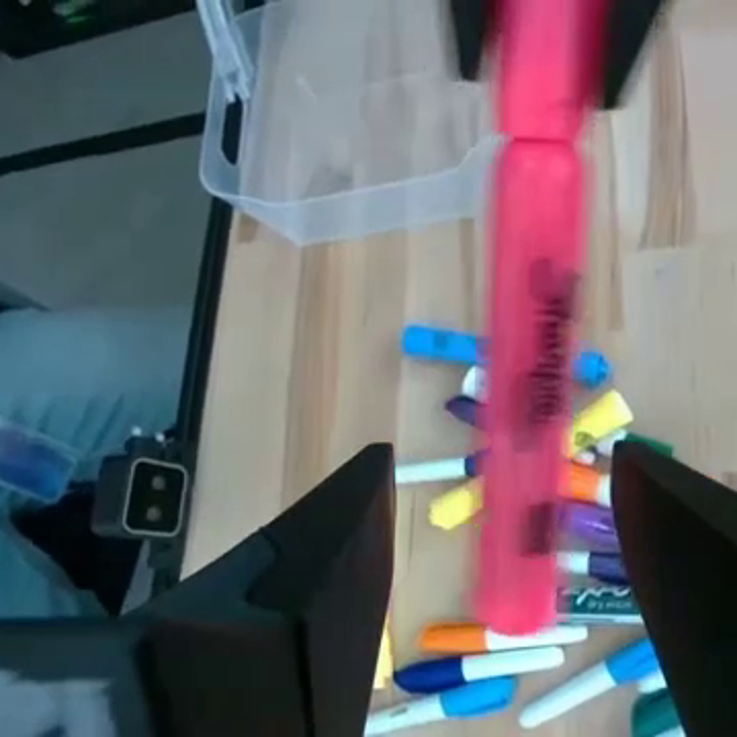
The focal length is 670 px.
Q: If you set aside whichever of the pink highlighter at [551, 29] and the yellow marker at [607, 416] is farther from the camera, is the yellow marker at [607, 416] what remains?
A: No.
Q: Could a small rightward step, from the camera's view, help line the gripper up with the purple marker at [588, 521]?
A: Yes.
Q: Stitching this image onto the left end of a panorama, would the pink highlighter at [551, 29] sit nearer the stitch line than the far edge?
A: Yes.
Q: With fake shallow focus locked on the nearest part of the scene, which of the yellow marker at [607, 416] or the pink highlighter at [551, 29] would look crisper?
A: The pink highlighter.
